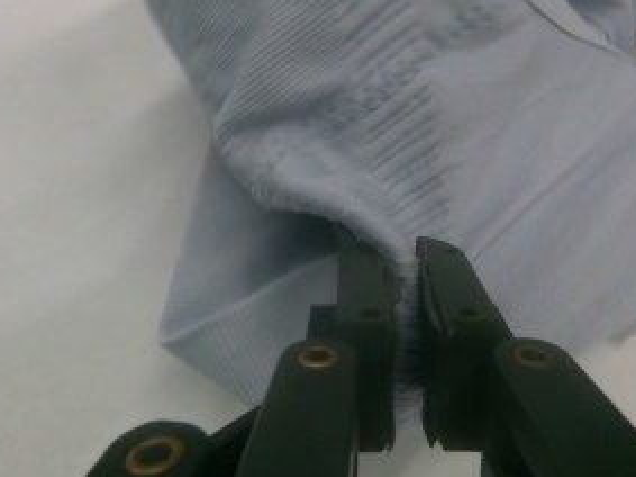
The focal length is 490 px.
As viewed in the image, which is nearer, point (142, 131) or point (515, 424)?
point (515, 424)

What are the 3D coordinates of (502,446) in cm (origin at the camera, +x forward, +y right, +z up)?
(6.7, 2.6, -3.0)

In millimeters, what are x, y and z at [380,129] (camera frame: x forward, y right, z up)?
(108, 14, 24)

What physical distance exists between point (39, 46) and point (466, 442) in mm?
181

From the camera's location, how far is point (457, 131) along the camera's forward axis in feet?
0.372

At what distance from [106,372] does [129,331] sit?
0.012 metres

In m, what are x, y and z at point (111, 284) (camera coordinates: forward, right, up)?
(0.146, -0.060, -0.014)

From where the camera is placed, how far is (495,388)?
0.067 m

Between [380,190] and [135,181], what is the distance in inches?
3.55

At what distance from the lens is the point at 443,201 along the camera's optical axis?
0.111 metres

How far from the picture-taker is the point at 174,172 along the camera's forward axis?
0.165 metres

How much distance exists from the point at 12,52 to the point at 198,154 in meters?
0.069

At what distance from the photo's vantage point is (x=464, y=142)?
0.377ft

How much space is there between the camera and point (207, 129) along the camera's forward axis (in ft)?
0.575

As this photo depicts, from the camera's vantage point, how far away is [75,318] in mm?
139

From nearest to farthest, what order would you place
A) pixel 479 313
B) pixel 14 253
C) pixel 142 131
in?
1. pixel 479 313
2. pixel 14 253
3. pixel 142 131

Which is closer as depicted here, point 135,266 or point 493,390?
point 493,390

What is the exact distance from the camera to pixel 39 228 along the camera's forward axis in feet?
0.483

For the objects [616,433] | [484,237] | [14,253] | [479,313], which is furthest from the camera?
[14,253]

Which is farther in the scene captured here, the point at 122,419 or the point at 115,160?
the point at 115,160

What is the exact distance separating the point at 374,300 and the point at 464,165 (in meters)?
0.049

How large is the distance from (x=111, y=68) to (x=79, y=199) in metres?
0.052

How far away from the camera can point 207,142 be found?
17.3 cm
